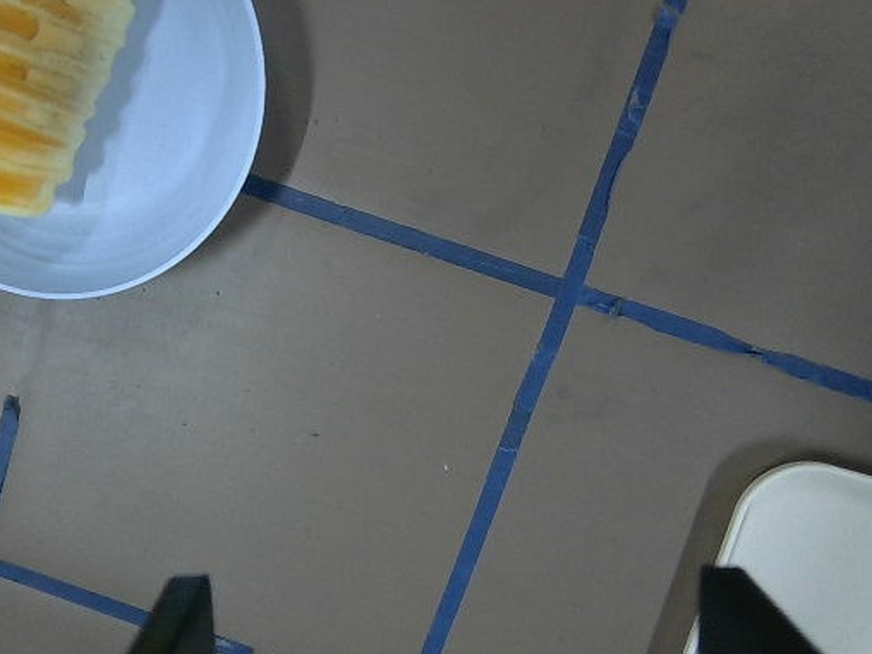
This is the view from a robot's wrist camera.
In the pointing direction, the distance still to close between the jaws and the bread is 7.5 in.
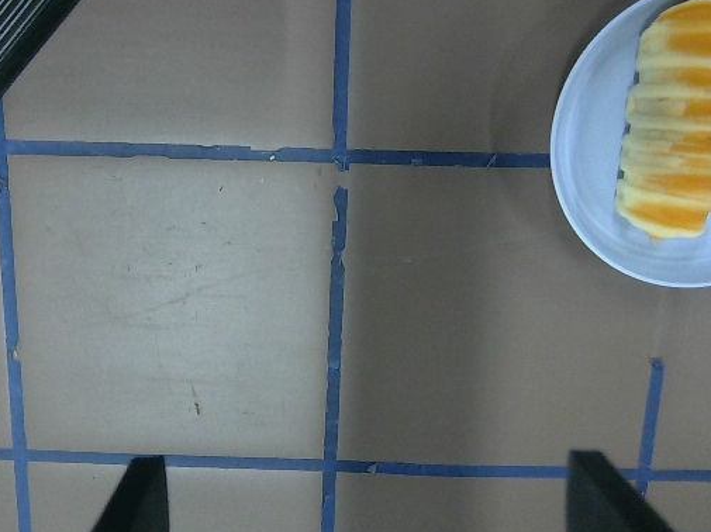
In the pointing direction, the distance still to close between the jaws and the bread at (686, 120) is 9.9 in.
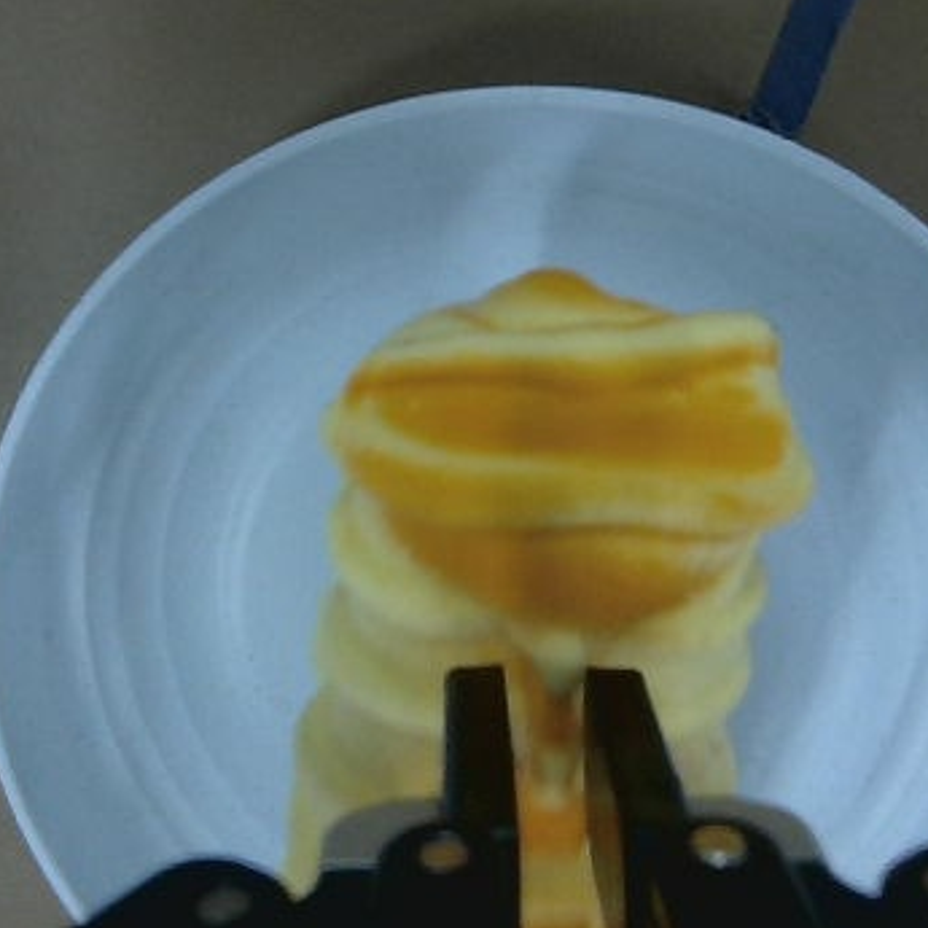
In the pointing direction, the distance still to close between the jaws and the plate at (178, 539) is 3.1 in.
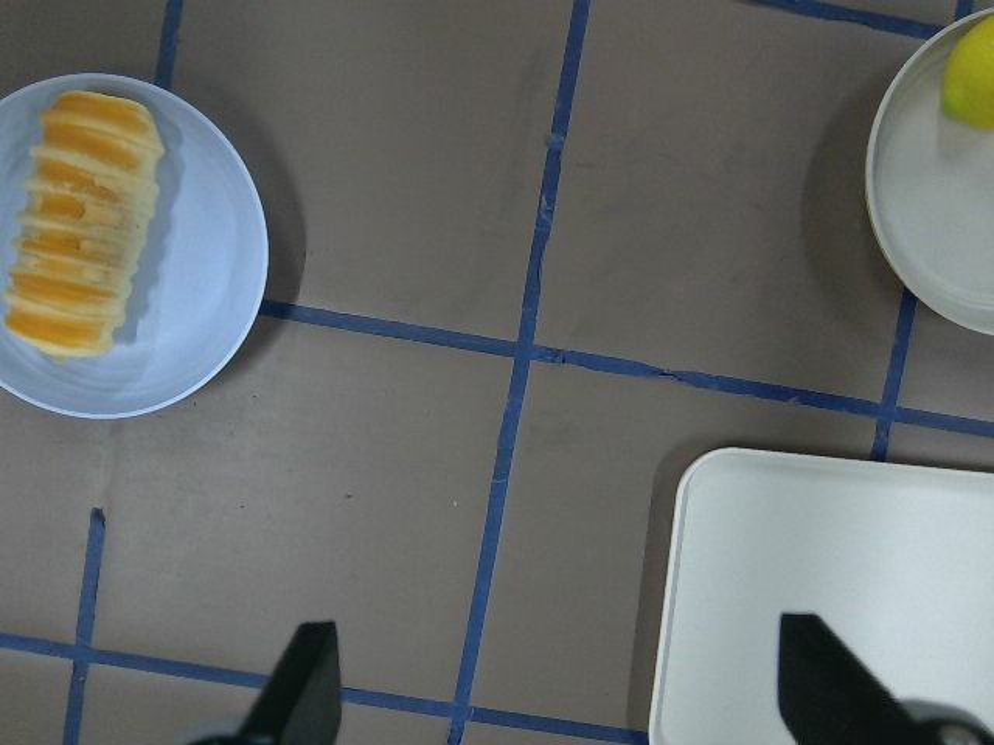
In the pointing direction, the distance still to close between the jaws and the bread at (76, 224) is 9.8 in.
